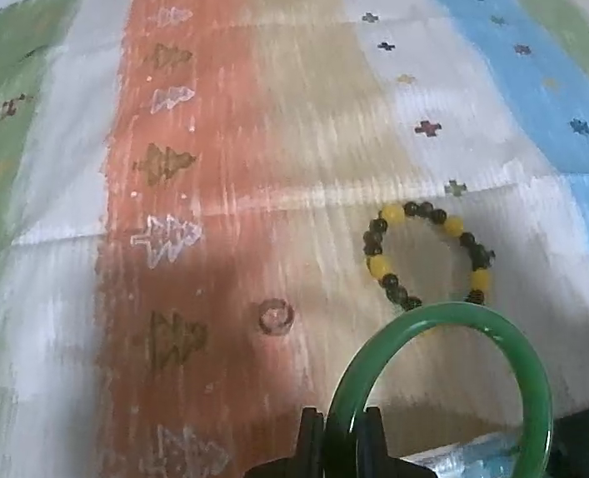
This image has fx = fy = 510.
<question>What's the distance from my viewpoint to the spot at (44, 166)?
A: 34.3 cm
B: 16.5 cm</question>
<answer>A</answer>
<question>Which is farther away in this picture, the spot at (287, 451) or the spot at (446, 96)?
A: the spot at (446, 96)
B: the spot at (287, 451)</question>
<answer>A</answer>
<question>What's the depth to the spot at (7, 92)?
A: 18.9 cm
B: 8.9 cm
C: 40.2 cm</question>
<answer>C</answer>
<question>How far off is the spot at (266, 7) from whoever took this picture?
A: 47.0 cm
B: 432.4 cm
C: 206.4 cm
D: 98.5 cm</question>
<answer>A</answer>
<question>Checking: how far is the spot at (156, 393) from my camera right now?
A: 24.3 cm
B: 46.7 cm</question>
<answer>A</answer>
